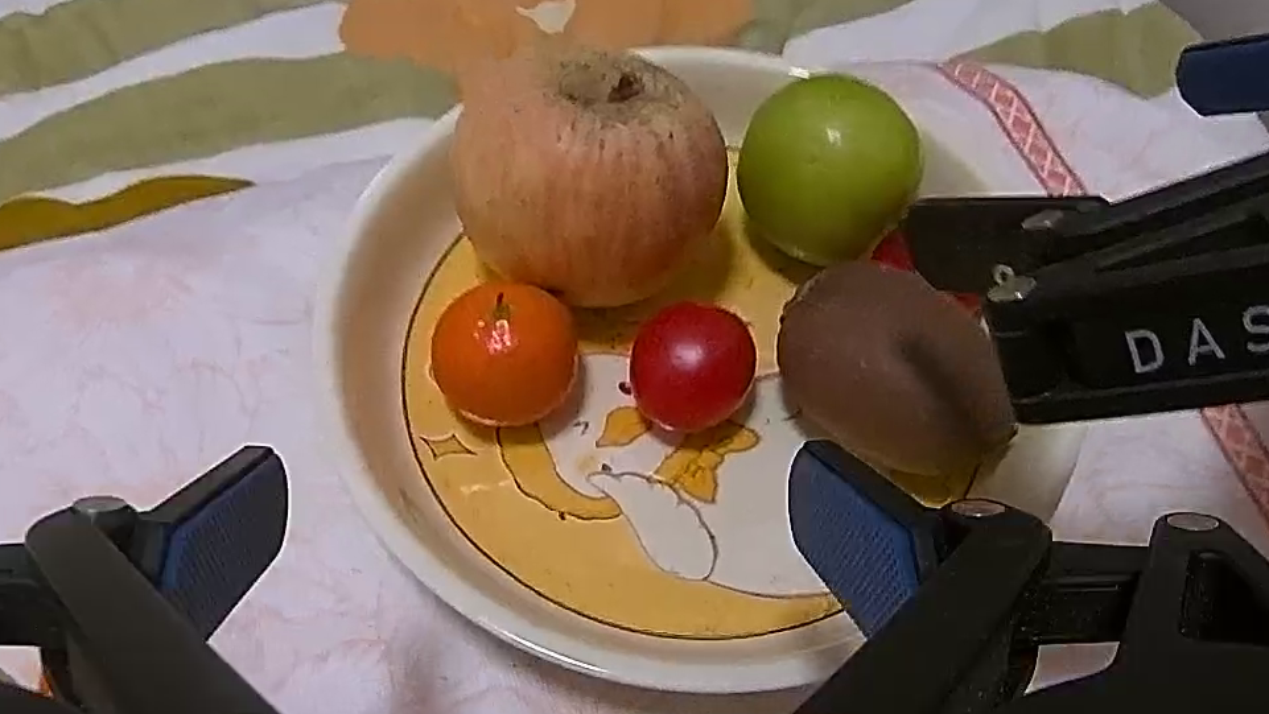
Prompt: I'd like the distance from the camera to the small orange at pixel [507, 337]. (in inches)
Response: 9.4 in

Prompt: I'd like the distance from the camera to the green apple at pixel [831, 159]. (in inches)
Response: 10.1 in

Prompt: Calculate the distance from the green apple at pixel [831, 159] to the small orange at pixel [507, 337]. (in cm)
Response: 9.9 cm

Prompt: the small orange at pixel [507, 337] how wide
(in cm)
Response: 3.6 cm

